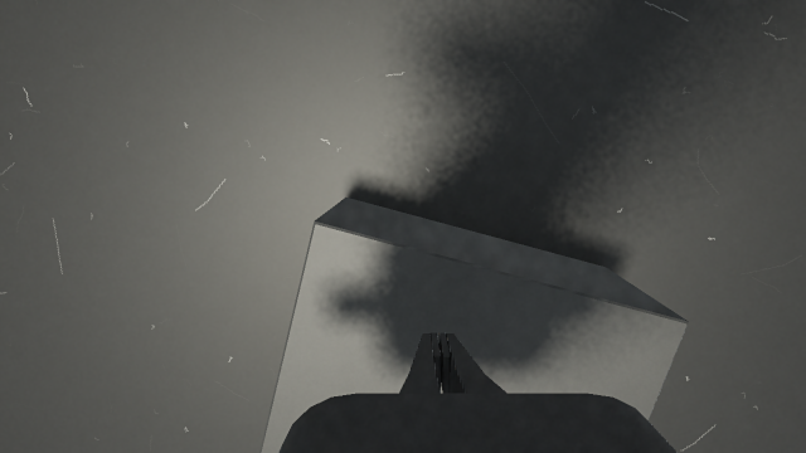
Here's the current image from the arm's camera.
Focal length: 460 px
Measured sideways from the fingers, the position of the surface at (146, 34) is 5 inches to the left.
The fingertips lie closer to one of the box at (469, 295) and the surface at (54, 379): the box.
The horizontal and vertical correction to target the surface at (775, 136) is 6 inches to the right and 3 inches up.
In the pointing direction, the distance still to close between the jaws and the surface at (775, 136) is 3 inches.
The approach-axis offset between the TCP and the surface at (146, 34) is 3 inches.
